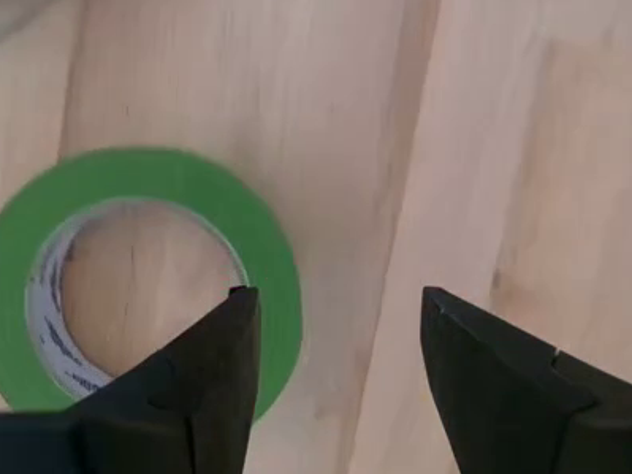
* **range to pixel column 504, row 316:** 0.23 metres
* **range to the green tape roll seen at column 137, row 275:** 0.21 metres
* **range to pixel column 558, row 365:** 0.07 metres
* **range to pixel column 317, row 56:** 0.20 metres
* **range to pixel column 219, row 53:** 0.20 metres
* **range to pixel column 148, row 273:** 0.21 metres
* **pixel column 504, row 376 / the green tape roll seen at column 137, row 275 distance:** 0.17 metres
* **farther of pixel column 504, row 376 and pixel column 179, row 143:** pixel column 179, row 143
